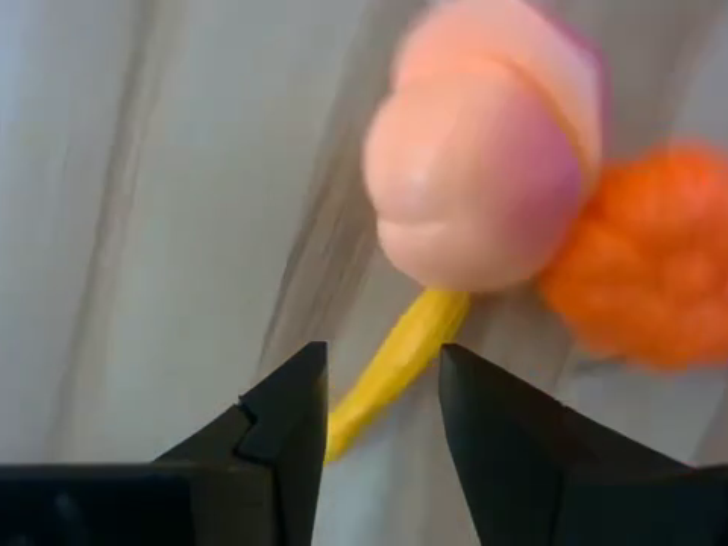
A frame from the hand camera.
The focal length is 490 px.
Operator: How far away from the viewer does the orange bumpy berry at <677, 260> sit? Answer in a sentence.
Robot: That's 0.102m.
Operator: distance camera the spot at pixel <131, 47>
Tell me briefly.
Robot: 0.129m, roughly.
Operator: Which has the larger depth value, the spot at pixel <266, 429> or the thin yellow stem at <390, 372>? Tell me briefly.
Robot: The thin yellow stem at <390, 372>.
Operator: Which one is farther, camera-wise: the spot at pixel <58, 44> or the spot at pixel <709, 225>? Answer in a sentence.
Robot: That's the spot at pixel <58, 44>.
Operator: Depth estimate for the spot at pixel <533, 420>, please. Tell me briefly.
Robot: Roughly 0.070m.
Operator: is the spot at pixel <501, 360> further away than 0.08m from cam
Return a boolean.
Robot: true
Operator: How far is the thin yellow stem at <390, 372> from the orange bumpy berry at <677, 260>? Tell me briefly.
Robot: Straight line: 0.072m.
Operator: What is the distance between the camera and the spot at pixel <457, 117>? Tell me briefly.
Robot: 0.098m, roughly.
